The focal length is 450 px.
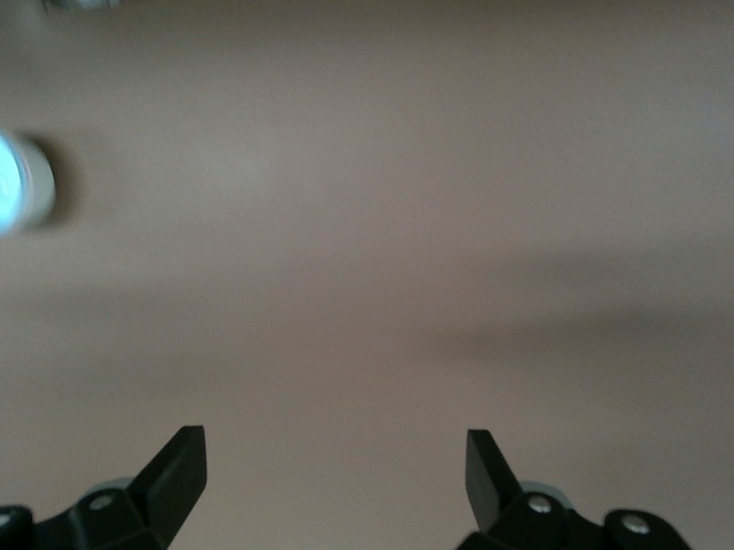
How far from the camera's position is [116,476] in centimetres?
60.1

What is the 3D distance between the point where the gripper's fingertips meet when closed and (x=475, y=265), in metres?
0.360

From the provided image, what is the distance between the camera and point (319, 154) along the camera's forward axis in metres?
0.492

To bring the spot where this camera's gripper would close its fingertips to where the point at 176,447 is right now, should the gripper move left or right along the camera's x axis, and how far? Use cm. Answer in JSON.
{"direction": "left", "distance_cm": 4.7}

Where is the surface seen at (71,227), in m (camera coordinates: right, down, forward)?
(-0.370, -0.061, 0.545)

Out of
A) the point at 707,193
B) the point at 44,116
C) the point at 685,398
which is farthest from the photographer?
the point at 44,116

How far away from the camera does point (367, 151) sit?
48.5 centimetres

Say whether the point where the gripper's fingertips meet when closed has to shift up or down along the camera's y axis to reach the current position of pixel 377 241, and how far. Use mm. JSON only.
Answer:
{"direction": "up", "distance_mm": 100}

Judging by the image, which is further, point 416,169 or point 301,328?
point 301,328

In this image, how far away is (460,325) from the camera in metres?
0.508

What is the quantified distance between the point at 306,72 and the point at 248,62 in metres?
0.067

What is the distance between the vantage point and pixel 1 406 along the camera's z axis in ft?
1.981

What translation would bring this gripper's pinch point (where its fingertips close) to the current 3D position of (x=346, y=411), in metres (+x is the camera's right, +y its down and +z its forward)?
(-0.017, 0.106, 0.381)

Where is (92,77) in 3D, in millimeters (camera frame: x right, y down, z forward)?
(-322, -231, 509)

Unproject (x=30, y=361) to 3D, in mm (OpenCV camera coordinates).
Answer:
(-454, 113, 587)

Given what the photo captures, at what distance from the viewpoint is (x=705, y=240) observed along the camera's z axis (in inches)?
18.12

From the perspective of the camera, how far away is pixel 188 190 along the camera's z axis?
520 mm

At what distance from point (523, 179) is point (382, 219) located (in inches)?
6.16

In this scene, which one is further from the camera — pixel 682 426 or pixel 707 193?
pixel 682 426

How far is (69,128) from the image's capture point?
1.716ft

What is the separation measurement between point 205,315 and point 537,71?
46.3 centimetres

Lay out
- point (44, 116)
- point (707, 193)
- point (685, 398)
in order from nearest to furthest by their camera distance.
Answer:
point (707, 193) < point (685, 398) < point (44, 116)

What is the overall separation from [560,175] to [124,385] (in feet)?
1.930

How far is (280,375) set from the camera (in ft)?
1.794

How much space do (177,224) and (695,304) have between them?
1.937ft

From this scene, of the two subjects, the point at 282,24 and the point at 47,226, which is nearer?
the point at 282,24

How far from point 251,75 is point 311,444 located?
444 mm
